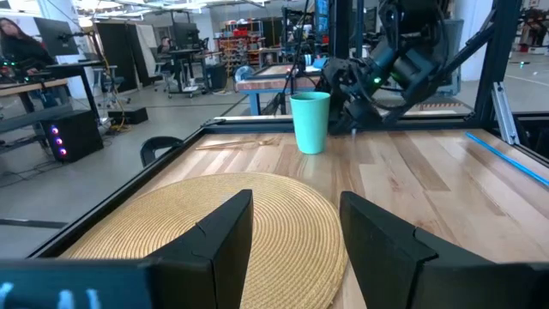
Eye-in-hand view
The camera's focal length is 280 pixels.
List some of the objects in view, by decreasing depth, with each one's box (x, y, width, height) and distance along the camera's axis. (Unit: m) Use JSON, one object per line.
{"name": "black computer monitor", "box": [173, 22, 26, 27], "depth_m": 4.644}
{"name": "black computer monitor", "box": [34, 17, 45, 40], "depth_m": 3.236}
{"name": "black computer tower", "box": [41, 111, 62, 51], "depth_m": 2.956}
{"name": "wooden desk", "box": [236, 64, 84, 52], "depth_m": 1.704}
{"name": "black chair", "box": [140, 136, 44, 31], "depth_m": 0.639}
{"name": "wooden desk", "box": [130, 130, 419, 179], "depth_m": 0.453}
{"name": "round woven placemat", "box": [63, 173, 284, 136], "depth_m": 0.324}

